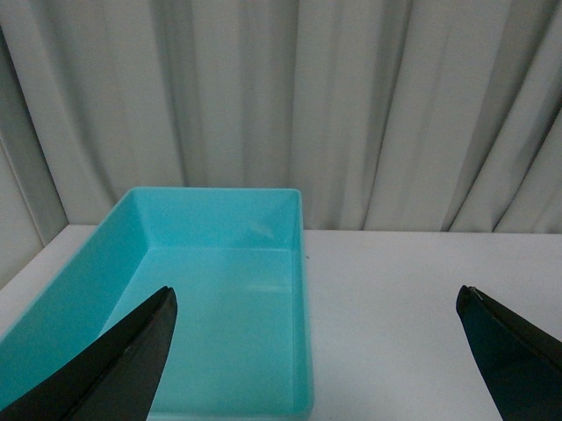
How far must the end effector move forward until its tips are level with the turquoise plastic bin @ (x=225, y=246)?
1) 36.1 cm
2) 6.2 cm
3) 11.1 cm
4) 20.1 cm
1
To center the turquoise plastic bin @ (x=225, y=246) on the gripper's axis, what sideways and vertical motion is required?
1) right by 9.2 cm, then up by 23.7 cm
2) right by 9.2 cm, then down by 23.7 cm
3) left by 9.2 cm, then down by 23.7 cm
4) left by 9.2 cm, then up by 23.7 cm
3
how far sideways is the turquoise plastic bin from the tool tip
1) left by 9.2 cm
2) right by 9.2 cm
1
